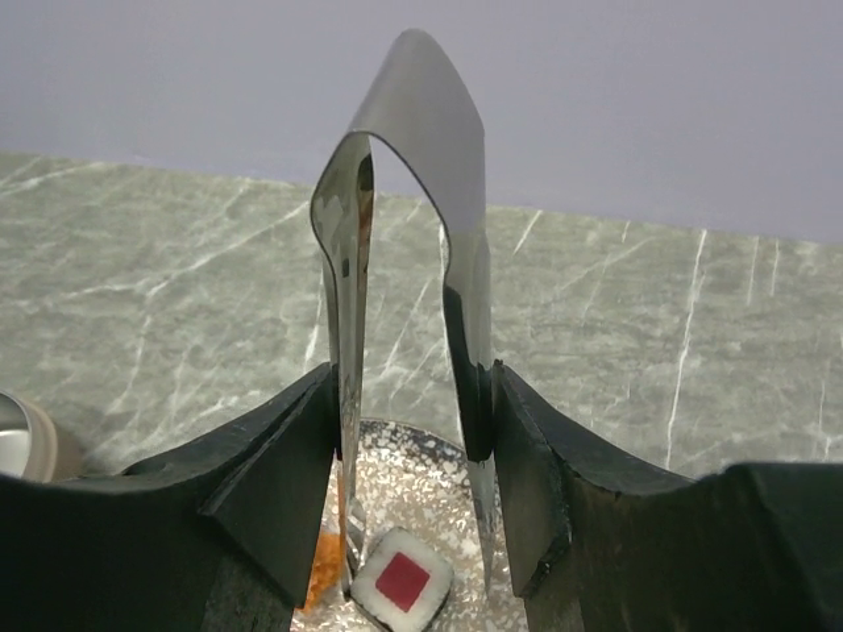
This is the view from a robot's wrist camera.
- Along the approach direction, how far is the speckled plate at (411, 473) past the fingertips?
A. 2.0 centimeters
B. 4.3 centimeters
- B. 4.3 centimeters
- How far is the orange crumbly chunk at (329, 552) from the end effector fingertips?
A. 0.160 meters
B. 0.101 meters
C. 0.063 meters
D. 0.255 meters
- A. 0.160 meters
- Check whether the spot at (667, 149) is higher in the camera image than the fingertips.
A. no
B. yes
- B. yes
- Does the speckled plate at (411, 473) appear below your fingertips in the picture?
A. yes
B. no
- A. yes
